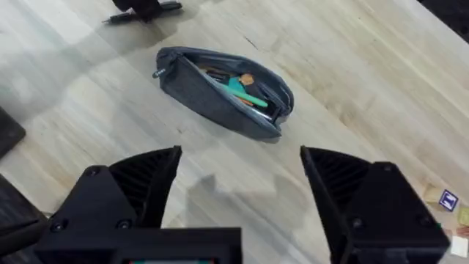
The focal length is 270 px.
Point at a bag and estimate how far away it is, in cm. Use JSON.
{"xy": [201, 74], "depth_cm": 39.3}
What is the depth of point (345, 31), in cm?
53.2
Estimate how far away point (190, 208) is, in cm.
44.8
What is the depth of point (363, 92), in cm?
51.4
